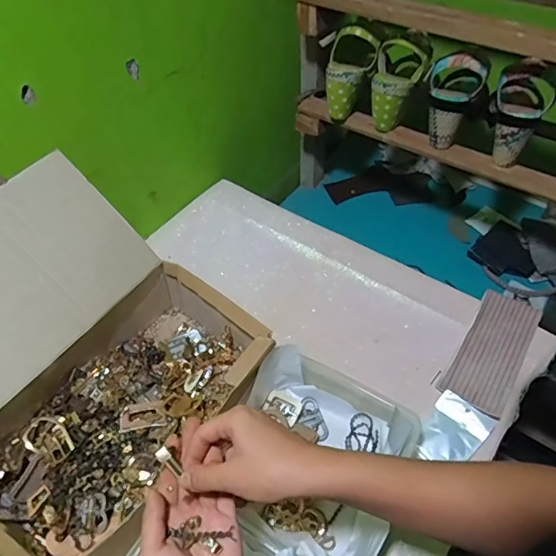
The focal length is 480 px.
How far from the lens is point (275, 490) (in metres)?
0.341

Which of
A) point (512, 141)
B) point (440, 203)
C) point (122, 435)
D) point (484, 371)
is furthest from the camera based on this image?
point (440, 203)

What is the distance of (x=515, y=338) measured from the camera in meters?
0.667

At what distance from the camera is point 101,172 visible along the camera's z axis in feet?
2.318

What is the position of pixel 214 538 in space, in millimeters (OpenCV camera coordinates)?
(-49, 201, 368)

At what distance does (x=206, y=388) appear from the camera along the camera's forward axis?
59.8 cm

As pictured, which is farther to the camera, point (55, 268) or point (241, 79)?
point (241, 79)

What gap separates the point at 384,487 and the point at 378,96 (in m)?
0.619

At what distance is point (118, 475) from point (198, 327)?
23.0 cm

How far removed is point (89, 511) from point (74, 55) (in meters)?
0.529

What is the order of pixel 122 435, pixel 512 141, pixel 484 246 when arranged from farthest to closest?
pixel 484 246 > pixel 512 141 > pixel 122 435

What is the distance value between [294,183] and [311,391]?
0.605 metres

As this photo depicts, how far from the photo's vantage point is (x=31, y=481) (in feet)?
1.753

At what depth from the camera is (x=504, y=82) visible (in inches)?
27.43

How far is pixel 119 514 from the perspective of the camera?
0.505 metres

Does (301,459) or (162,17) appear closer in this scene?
(301,459)

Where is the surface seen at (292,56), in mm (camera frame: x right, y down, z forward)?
(30, -438, 943)

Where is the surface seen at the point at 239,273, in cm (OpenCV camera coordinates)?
(-6.2, -0.7, 77.8)

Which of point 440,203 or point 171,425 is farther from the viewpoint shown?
point 440,203

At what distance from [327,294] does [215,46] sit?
0.441 m

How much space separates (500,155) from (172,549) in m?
0.694

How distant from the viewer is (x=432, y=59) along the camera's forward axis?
0.770 metres

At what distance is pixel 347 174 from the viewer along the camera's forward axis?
116.3cm
